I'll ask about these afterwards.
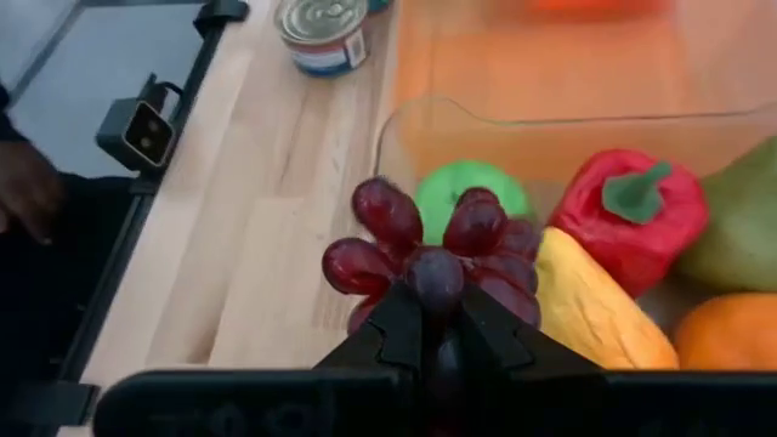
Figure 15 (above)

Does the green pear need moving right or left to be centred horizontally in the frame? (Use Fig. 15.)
left
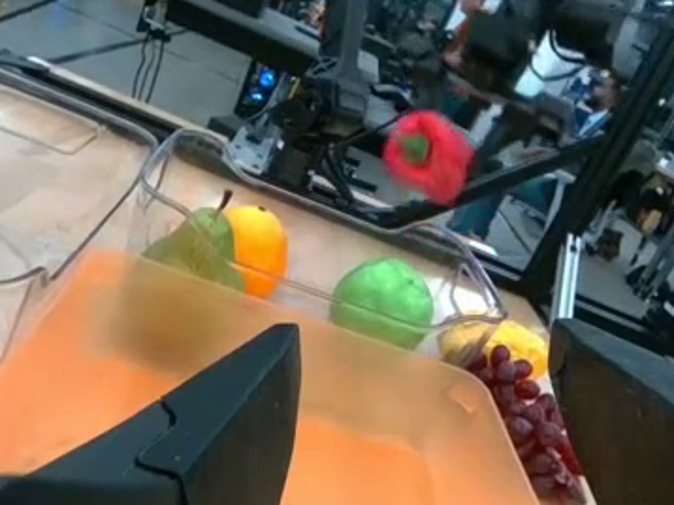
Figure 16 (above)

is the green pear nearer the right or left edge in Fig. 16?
left
